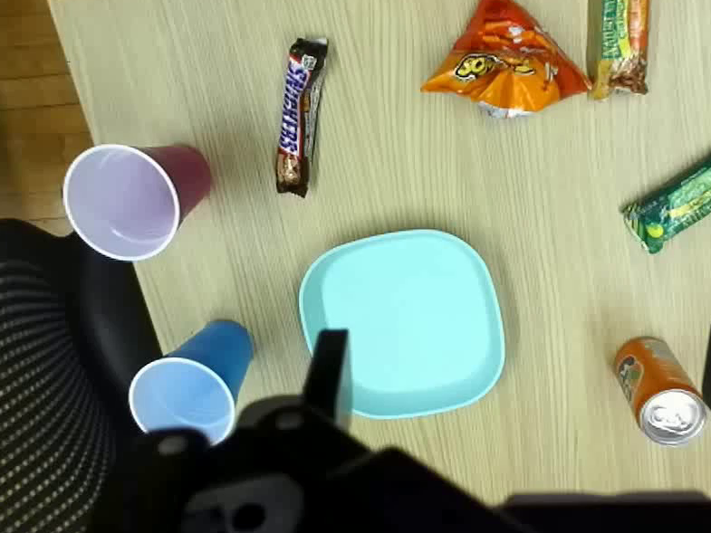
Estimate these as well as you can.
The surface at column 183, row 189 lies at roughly 55 cm from the camera.
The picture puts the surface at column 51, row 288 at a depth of 90 cm.
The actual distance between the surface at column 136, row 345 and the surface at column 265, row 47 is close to 58 cm.
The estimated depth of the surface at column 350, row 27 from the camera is 58 cm.
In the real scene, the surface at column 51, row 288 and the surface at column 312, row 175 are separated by 47 cm, point to point.
